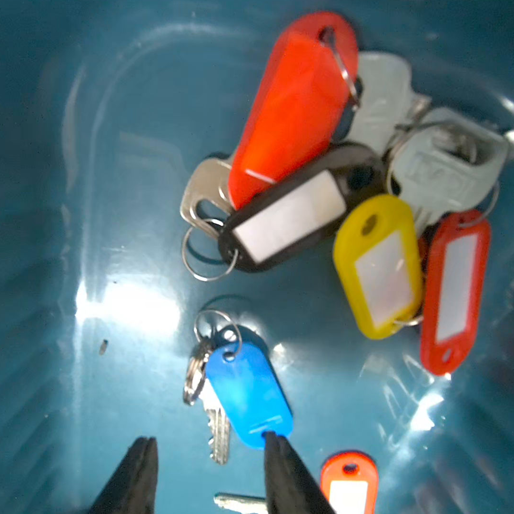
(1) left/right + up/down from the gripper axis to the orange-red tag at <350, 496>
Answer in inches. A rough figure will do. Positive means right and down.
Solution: (2, 2)
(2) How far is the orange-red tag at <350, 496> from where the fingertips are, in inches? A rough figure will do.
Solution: 3
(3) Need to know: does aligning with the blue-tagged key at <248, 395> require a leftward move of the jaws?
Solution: No.
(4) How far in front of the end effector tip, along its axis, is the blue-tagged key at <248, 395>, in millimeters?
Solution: 22
